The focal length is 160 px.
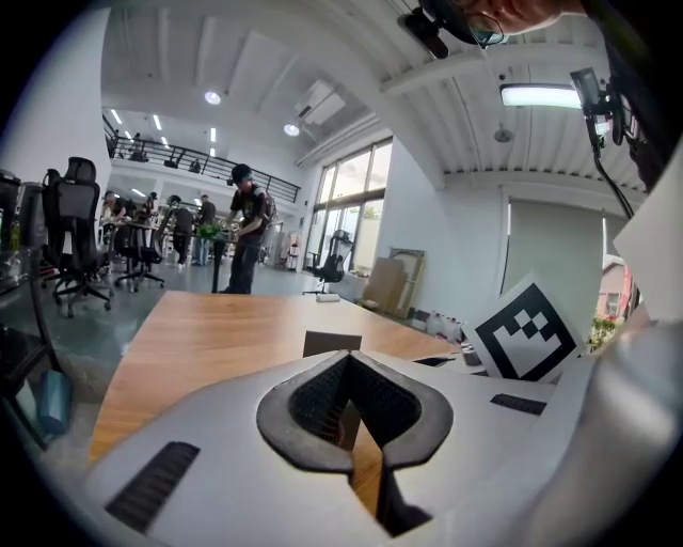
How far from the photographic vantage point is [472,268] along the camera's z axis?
7.042 feet

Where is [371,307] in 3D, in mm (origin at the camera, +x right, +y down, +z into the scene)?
(478, 603, 2737)

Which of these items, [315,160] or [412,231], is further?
[315,160]

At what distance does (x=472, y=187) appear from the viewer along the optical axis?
2138mm

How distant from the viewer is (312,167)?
596.8 cm

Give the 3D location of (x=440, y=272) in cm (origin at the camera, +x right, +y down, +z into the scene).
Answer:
(162.1, 0.9, 249.9)

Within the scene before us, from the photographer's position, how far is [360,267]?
4.230m

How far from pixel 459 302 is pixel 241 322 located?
9.198ft

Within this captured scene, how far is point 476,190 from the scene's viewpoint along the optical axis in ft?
6.858

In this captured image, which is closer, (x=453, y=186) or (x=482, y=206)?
(x=482, y=206)

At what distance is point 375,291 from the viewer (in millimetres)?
3038

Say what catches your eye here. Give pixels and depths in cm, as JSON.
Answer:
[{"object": "holder", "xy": [331, 344], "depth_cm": 21.5}]

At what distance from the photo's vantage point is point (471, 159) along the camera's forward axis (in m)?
1.776

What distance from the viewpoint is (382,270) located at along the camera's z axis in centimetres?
311.0

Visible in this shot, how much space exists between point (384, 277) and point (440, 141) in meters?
2.398

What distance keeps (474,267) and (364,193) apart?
10.816 feet

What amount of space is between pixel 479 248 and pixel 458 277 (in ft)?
1.884

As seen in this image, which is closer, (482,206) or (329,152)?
(482,206)
